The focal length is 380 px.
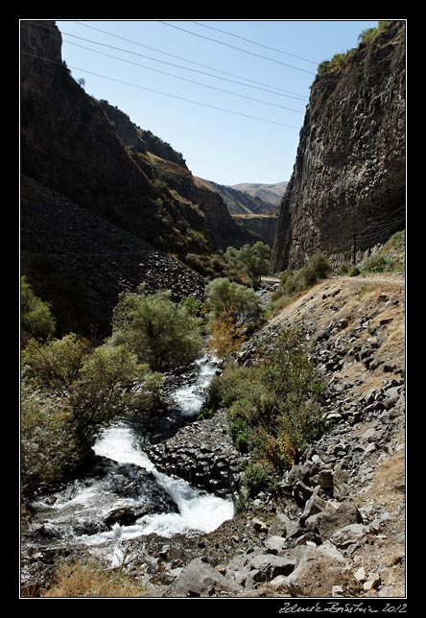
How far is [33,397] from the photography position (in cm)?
1107

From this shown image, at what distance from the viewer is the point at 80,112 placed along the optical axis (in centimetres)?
5350

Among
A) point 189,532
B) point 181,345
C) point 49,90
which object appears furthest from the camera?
point 49,90

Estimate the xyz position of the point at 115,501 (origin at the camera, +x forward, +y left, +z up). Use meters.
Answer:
(10.60, 2.72, -5.38)

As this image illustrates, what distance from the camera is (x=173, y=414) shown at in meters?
17.2

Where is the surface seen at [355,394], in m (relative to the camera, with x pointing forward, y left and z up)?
(10.87, -4.08, -2.46)

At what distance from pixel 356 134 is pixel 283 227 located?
22761 millimetres

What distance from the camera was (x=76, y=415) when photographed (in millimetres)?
12578

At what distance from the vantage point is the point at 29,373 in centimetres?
1327

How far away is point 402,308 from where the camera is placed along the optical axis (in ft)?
41.9

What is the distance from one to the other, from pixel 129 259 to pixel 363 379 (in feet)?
104

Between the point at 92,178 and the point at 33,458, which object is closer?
the point at 33,458

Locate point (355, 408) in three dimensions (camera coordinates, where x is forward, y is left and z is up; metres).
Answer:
(10.24, -3.85, -2.68)

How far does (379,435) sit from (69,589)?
6657mm

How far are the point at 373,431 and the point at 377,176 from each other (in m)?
28.9

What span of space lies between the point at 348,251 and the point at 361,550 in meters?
33.5

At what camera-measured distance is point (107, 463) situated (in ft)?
41.3

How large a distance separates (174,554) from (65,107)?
5826 centimetres

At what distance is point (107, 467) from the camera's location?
12336 millimetres

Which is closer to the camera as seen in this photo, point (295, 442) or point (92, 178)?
point (295, 442)

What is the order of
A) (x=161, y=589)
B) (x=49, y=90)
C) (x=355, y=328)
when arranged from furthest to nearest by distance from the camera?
(x=49, y=90) → (x=355, y=328) → (x=161, y=589)

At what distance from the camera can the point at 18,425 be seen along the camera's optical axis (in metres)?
3.50

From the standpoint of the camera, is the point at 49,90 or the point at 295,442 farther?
the point at 49,90
